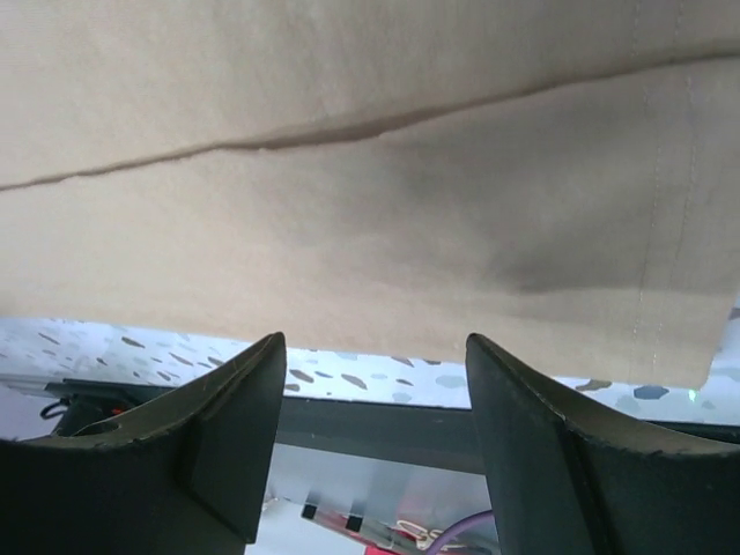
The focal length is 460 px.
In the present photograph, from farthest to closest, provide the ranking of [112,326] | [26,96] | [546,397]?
[112,326] > [26,96] > [546,397]

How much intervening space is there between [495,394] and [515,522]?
0.091 ft

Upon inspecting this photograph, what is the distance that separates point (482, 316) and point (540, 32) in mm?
111

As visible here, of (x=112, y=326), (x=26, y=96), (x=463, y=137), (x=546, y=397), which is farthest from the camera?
(x=112, y=326)

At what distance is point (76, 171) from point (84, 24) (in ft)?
0.249

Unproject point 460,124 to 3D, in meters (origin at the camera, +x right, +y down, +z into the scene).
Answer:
(0.020, -0.039, 0.112)

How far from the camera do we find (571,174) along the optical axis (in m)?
0.115

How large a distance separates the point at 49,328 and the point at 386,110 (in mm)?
398

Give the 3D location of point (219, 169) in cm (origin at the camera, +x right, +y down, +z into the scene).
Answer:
(-5.3, -3.8, 15.0)

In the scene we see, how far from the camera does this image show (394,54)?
102 millimetres

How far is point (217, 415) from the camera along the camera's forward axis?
84 mm

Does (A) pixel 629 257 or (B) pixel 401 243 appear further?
(B) pixel 401 243

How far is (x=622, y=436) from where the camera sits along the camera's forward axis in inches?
2.52

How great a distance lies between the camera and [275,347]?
0.130 meters

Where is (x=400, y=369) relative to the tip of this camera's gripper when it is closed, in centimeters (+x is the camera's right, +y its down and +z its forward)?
(1.3, 2.8, 9.7)

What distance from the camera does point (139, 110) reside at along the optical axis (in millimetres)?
138

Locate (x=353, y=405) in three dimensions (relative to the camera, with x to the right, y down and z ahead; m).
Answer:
(-0.018, 0.083, 0.315)

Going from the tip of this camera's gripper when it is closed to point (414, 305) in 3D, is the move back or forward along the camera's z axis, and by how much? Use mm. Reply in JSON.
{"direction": "forward", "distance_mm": 39}

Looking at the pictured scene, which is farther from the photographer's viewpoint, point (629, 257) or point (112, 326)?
point (112, 326)

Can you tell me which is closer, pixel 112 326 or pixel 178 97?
pixel 178 97

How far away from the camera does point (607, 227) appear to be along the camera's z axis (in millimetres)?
126

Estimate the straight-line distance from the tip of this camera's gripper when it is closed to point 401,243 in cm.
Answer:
3.4

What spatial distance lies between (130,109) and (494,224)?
0.384 feet

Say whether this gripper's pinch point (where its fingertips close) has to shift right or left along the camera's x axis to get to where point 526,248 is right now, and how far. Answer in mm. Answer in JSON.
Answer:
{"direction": "right", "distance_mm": 47}

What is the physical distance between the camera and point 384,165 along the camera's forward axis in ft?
0.426

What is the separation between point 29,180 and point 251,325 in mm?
120

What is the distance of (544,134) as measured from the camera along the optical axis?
0.108 m
